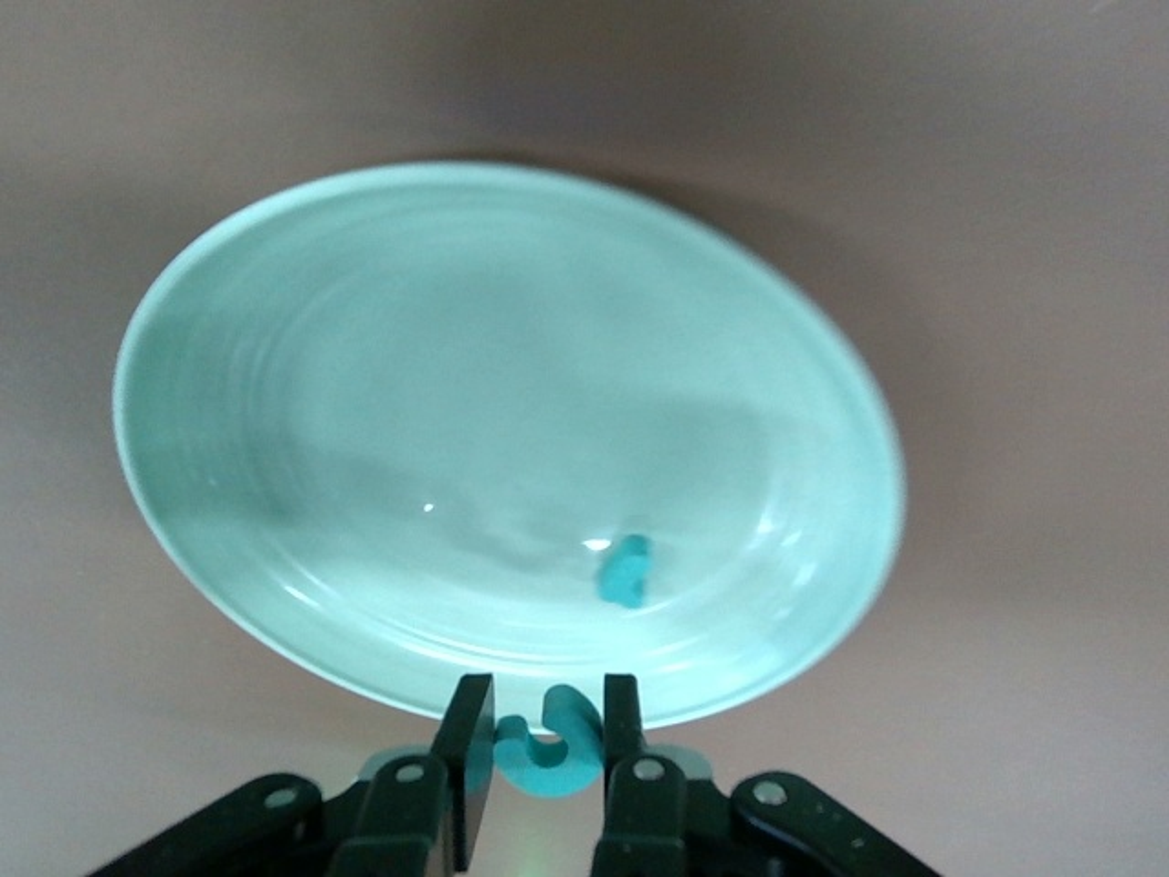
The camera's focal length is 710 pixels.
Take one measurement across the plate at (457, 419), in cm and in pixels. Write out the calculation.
Physical size ≈ 18.2 cm
Edge pixels: (116, 409), (902, 477)
Apparent size = √((902 − 116)² + (477 − 409)²) = 789 px
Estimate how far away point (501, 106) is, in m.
0.14
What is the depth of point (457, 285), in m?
0.16
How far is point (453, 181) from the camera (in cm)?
13.0
